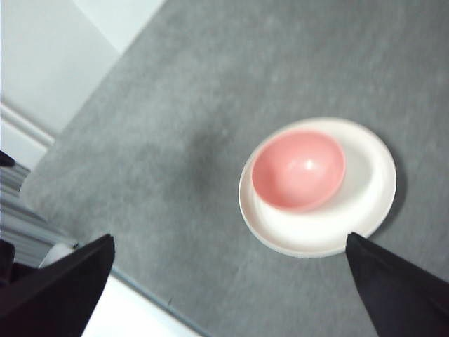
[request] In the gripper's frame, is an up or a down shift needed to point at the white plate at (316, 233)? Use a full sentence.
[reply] For pointing at the white plate at (316, 233), the required vertical shift in the gripper's own frame is down.
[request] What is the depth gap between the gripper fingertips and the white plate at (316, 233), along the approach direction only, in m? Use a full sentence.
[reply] Along where the gripper points, the separation between its tips and the white plate at (316, 233) is 0.240m.
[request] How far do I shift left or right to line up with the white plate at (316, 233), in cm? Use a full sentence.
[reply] The left/right displacement of the white plate at (316, 233) relative to the tool tip is 10.9cm right.
